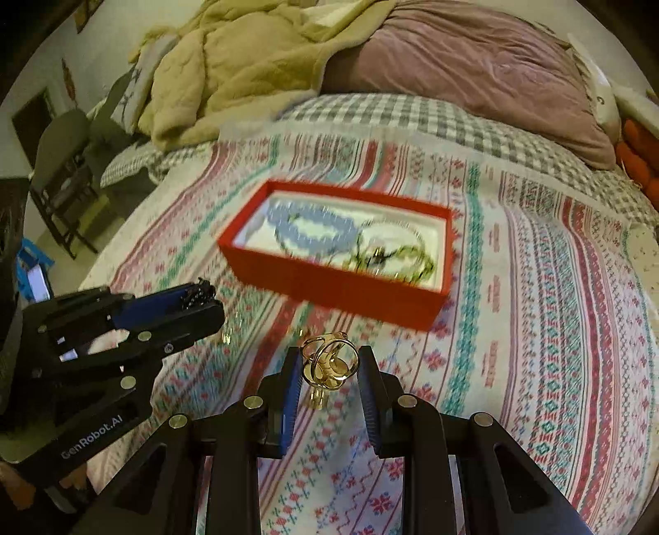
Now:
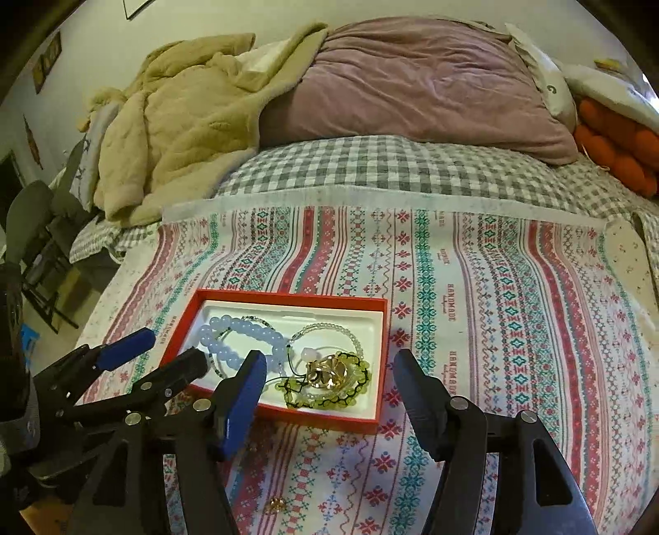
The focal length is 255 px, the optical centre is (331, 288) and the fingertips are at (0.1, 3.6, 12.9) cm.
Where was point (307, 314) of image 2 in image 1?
[377, 211]
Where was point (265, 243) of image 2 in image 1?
[327, 166]
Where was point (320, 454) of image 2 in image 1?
[373, 342]
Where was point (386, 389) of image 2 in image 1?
[446, 285]
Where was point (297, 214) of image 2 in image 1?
[362, 145]
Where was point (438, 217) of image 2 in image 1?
[488, 172]
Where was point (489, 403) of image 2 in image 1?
[526, 326]
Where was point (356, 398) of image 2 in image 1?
[420, 283]
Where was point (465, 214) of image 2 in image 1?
[511, 175]
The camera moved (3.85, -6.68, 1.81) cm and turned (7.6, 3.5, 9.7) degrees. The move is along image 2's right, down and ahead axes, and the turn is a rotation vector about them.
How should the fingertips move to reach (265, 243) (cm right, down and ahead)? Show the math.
In image 1: (327, 166)
Lens distortion: too large to triangulate
Depth ≈ 35.9 cm
Right of the camera ≈ -9.6 cm
Down from the camera ≈ -6.4 cm
From the fingertips = (right, down, depth) - fingertips = (-9.6, -6.4, 35.9) - (0.1, 3.6, 12.9) = (-9.7, -10.0, 23.0) cm
Is that point where the fingertips would close? no
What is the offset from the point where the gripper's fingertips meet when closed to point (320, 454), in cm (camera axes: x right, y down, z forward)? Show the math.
In image 1: (373, 342)
Lens distortion: too large to triangulate
Depth ≈ 16.9 cm
Right of the camera ≈ -0.9 cm
Down from the camera ≈ 13.1 cm
From the fingertips = (right, down, depth) - fingertips = (-0.9, 13.1, 16.9) - (0.1, 3.6, 12.9) = (-1.0, 9.5, 4.0) cm
Is that point where the fingertips would close? no
